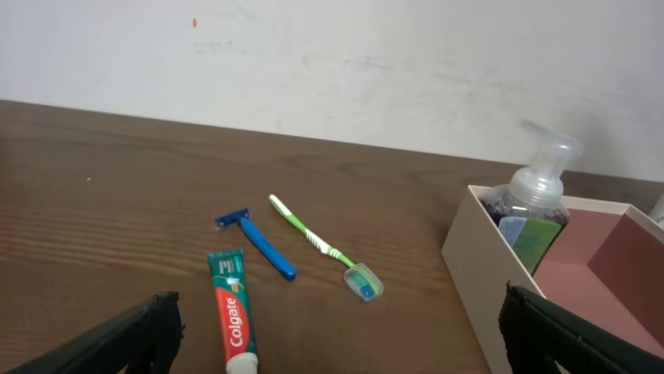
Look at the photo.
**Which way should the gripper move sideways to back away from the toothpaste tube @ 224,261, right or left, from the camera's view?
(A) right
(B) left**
(A)

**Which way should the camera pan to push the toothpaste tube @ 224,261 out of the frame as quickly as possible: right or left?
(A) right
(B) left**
(A)

